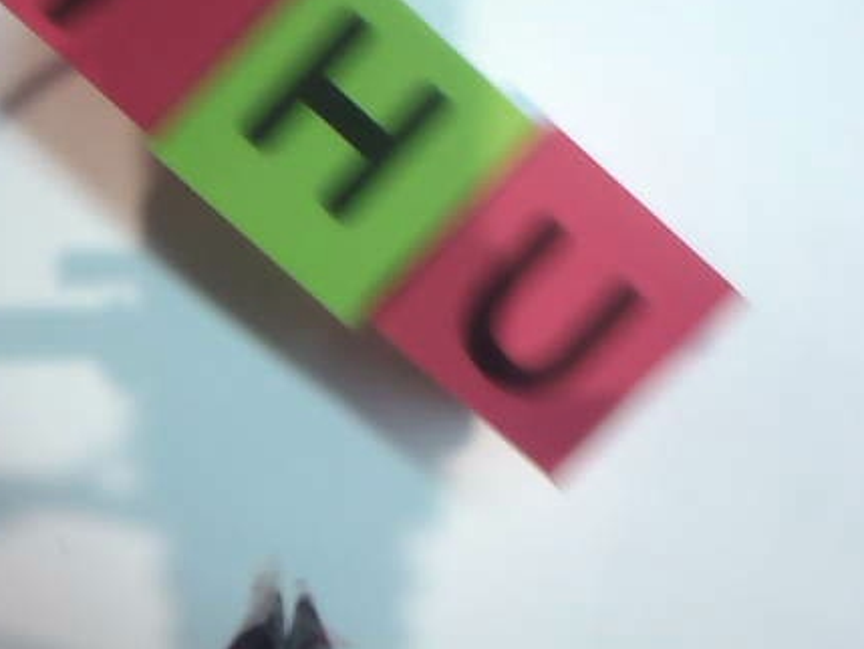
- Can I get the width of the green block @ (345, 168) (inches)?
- Close to 2.0 inches.
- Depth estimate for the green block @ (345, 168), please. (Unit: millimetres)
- Close to 168 millimetres.
